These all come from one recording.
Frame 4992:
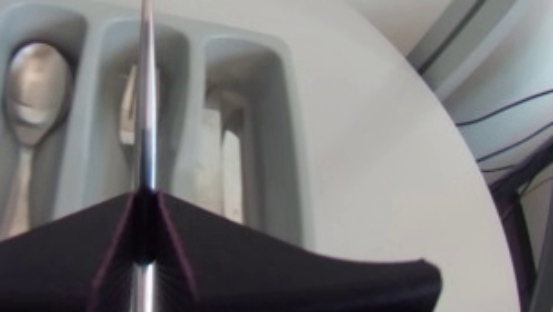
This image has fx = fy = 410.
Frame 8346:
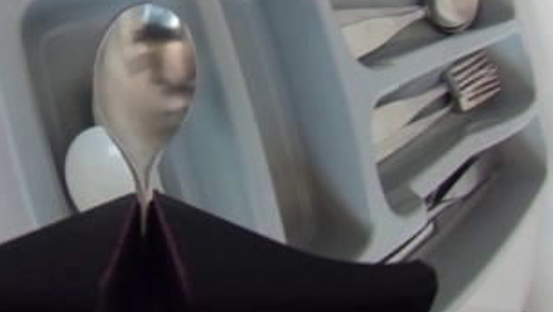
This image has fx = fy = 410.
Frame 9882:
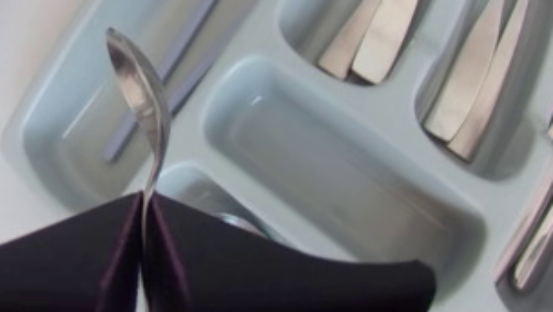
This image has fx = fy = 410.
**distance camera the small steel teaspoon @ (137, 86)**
About 11.4 cm

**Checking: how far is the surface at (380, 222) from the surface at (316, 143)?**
About 4.5 cm

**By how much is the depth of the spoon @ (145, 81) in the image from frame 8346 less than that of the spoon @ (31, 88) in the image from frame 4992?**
12.4 cm

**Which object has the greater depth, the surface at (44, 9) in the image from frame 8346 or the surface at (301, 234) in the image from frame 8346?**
The surface at (301, 234) in the image from frame 8346

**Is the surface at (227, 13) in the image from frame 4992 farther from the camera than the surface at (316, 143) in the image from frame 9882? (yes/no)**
Yes

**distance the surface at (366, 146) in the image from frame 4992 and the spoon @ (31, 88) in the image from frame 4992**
About 27.1 cm

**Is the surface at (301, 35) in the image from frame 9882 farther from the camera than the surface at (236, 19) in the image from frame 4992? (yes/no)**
No

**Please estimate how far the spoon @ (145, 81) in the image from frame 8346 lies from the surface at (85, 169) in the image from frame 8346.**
About 5.0 cm

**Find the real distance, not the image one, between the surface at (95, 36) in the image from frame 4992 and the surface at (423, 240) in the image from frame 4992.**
About 30.0 cm

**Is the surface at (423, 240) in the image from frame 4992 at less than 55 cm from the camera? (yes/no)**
Yes

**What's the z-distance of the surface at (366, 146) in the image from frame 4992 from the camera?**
About 35.8 cm

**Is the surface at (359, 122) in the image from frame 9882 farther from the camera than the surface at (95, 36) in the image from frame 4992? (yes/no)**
No

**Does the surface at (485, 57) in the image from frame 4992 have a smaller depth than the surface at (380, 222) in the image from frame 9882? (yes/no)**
No

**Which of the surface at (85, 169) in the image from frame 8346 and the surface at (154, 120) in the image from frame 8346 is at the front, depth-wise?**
The surface at (154, 120) in the image from frame 8346

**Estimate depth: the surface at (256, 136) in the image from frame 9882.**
About 18.9 cm

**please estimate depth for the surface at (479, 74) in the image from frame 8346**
About 29.8 cm

